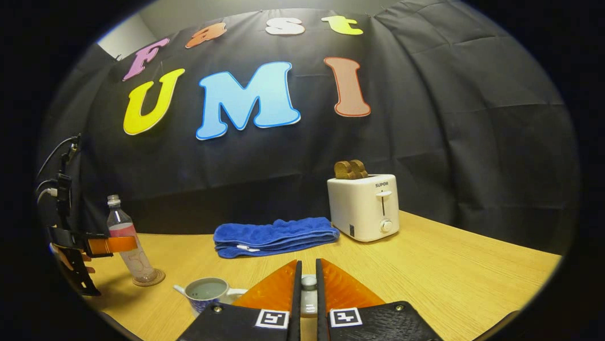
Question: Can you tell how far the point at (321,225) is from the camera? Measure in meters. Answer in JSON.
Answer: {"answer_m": 0.526}

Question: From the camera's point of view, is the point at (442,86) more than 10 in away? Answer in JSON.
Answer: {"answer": true}

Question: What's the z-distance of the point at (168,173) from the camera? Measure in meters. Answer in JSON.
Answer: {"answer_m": 0.574}

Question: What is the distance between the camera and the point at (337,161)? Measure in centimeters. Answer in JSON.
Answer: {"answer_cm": 66.7}

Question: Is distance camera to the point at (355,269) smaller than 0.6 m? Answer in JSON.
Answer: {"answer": true}

